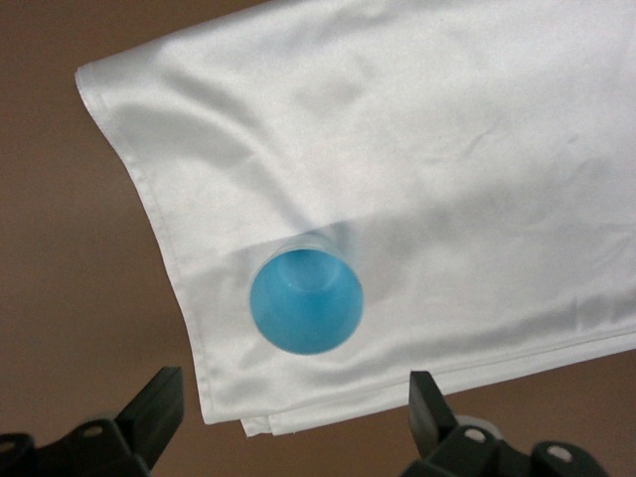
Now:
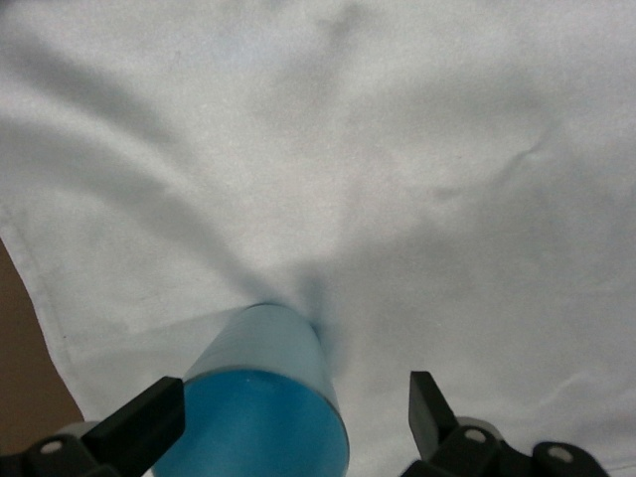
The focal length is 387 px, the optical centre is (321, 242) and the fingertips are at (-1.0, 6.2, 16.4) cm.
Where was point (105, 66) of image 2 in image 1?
[216, 78]
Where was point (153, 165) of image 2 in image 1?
[242, 140]
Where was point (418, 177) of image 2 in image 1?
[413, 150]
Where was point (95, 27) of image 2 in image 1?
[213, 55]
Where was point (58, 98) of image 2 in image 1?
[188, 99]
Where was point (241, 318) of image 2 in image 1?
[291, 241]
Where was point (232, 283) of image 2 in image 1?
[288, 220]
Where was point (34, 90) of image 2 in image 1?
[174, 94]
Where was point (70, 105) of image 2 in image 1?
[195, 103]
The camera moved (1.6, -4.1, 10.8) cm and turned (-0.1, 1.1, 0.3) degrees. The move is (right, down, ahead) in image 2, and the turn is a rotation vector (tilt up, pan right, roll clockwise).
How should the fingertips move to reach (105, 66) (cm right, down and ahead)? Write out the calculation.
In image 1: (216, 78)
Lens distortion: small
Corrected for the turn = (216, 78) rotated by (0.1, -1.1, -0.3) degrees = (207, 77)
Parallax in x = 207 - 105 = 102 px
Pixels from centre = 207 - 321 = -114 px
Depth = (focal length * move right - pixels from centre * move ahead) / parallax = (387 * 1.6 - (-114) * 10.8) / 102 = (619.2 - (-1231.2)) / 102 = 1850.4 / 102 = 18.1 cm
Right of the camera ≈ -10.2 cm
Down from the camera ≈ -8.4 cm
Offset = (right, down, depth) - fingertips = (-10.2, -8.4, 18.1) - (-1.0, 6.2, 16.4) = (-9.2, -14.6, 1.7) cm
If I closed now, would that point be between the fingertips? no
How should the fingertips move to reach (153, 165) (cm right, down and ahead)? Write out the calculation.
In image 1: (242, 140)
Lens distortion: small
Corrected for the turn = (242, 140) rotated by (0.1, -1.1, -0.3) degrees = (234, 139)
Parallax in x = 234 - 153 = 81 px
Pixels from centre = 234 - 321 = -87 px
Depth = (focal length * move right - pixels from centre * move ahead) / parallax = (387 * 1.6 - (-87) * 10.8) / 81 = (619.2 - (-939.6)) / 81 = 1558.8 / 81 = 19.2 cm
Right of the camera = (x - centre x) * depth / focal length = (153 - 321) * 19.2 / 387 = -8.3 cm
Down from the camera = (y - centre y) * depth / focal length = (165 - 242) * 19.2 / 387 = -3.8 cm
Offset = (right, down, depth) - fingertips = (-8.3, -3.8, 19.2) - (-1.0, 6.2, 16.4) = (-7.3, -10.0, 2.8) cm
If I closed now, would that point be between the fingertips? no
